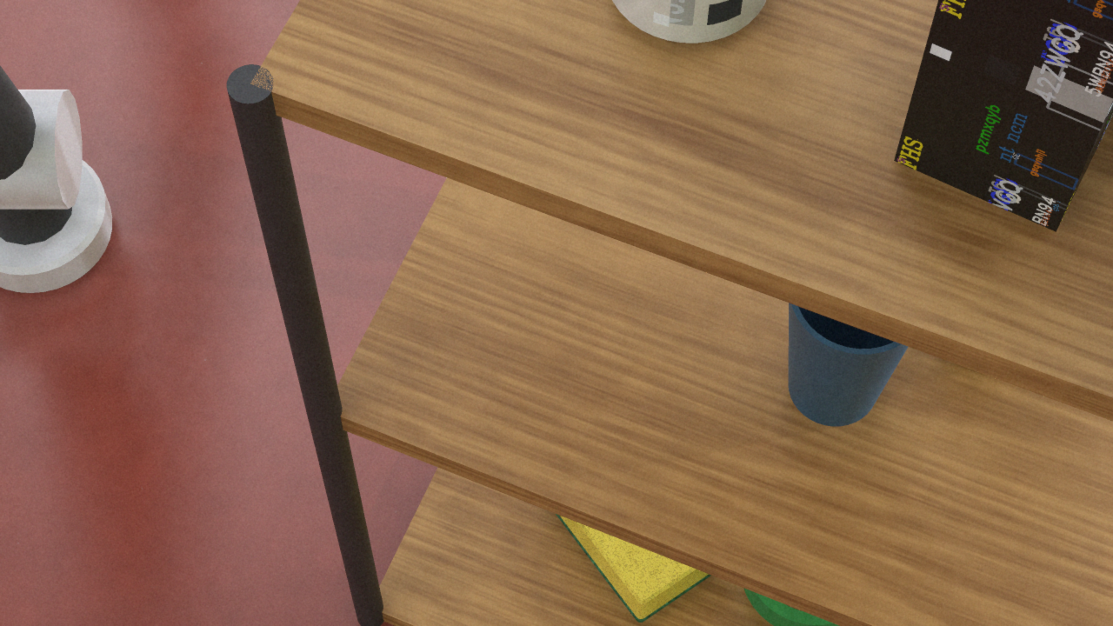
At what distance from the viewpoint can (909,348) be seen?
1.120m

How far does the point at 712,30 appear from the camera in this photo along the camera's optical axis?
2.709ft

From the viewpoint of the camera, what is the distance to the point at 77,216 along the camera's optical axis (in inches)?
58.81

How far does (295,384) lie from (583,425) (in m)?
0.423

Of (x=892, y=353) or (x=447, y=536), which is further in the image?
(x=447, y=536)

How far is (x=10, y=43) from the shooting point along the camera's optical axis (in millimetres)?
1608

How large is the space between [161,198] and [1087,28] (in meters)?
0.974

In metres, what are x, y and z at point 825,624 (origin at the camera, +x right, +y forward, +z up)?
(0.176, 1.343, -0.204)

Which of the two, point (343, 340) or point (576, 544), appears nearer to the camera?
point (576, 544)

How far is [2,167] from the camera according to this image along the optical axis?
1.375m

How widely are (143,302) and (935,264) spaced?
83.9cm

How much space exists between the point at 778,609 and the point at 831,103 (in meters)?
0.594

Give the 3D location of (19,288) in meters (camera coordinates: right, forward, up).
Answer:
(-0.390, 1.494, 0.018)

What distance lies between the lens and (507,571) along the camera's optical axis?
4.545ft

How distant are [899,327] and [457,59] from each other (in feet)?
0.684

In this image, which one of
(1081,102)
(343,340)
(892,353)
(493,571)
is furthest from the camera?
(343,340)

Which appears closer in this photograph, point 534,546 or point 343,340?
point 534,546

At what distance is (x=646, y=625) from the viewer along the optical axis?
136.8 cm

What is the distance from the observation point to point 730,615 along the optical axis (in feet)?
4.500

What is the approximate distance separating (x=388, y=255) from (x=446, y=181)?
358 mm

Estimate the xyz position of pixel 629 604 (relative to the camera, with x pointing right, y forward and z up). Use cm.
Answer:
(4.9, 136.0, -19.3)

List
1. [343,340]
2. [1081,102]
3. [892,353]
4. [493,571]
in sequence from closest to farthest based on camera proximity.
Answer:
[1081,102] < [892,353] < [493,571] < [343,340]

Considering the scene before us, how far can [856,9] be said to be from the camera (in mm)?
847
